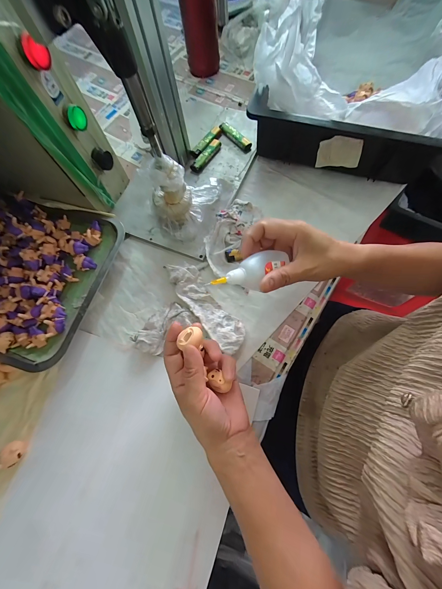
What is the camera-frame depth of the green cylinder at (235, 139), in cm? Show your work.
Edge pixels: (220, 124), (250, 150)
True span parallel to the image plane ≈ 7.9 cm
Apparent span = √((250 − 220)² + (150 − 124)²) = 40 px
Focal length ≈ 230 px
Distance from the camera = focal length × true span ÷ apparent span = 230 × 7.9 ÷ 40 = 45.4 cm
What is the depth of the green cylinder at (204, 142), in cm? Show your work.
Edge pixels: (191, 155), (220, 128)
True span parallel to the image plane ≈ 7.8 cm
Apparent span = √((220 − 191)² + (155 − 128)²) = 40 px
Distance from the camera = focal length × true span ÷ apparent span = 230 × 7.8 ÷ 40 = 44.9 cm
